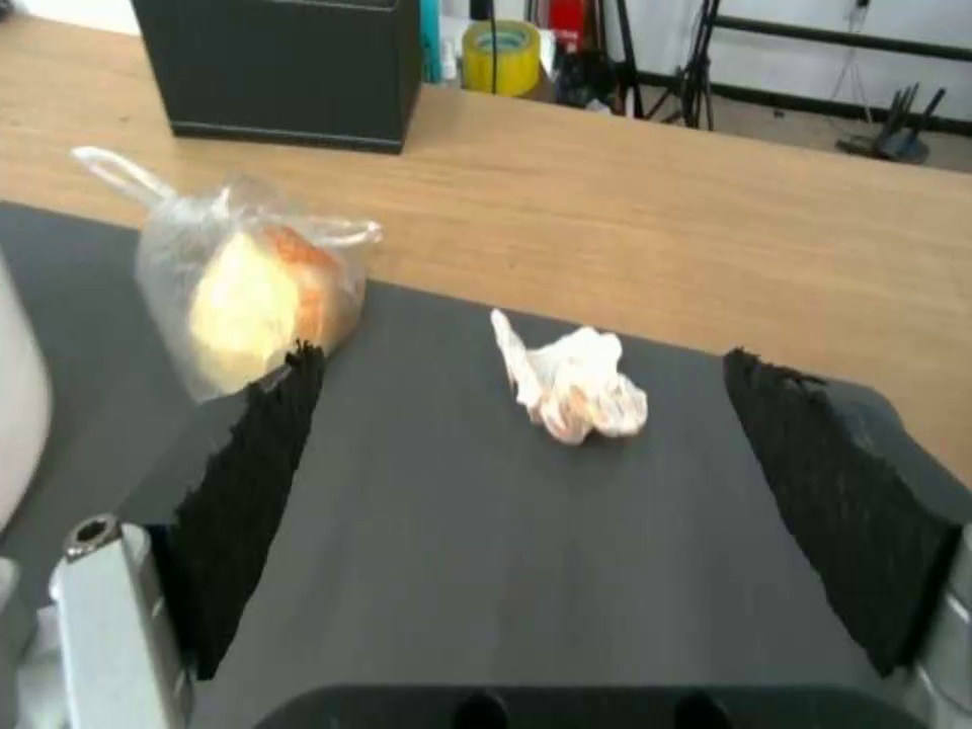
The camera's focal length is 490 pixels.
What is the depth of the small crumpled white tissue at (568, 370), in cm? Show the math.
Real span ≈ 6.5 cm
Opposite edges: (515, 389), (622, 352)
Span in pixels = sqrt((622 - 515)^2 + (389 - 352)^2) = 113 px
Distance from the camera = focal length * real span / span in pixels = 490 * 6.5 / 113 = 28.2 cm
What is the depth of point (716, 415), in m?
0.29
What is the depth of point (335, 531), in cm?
23.0
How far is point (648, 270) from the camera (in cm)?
36.1
